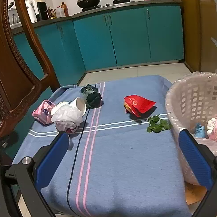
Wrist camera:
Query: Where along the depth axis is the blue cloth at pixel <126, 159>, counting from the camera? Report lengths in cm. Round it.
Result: 23 cm
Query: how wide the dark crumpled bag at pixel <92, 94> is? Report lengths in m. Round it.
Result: 0.04 m
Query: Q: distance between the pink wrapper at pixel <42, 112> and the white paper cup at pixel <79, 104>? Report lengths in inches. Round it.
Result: 5 in
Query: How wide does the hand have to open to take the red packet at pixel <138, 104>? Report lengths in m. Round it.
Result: 0.06 m
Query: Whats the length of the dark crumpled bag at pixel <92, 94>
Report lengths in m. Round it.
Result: 0.08 m
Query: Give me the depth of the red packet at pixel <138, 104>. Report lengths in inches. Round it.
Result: 12 in
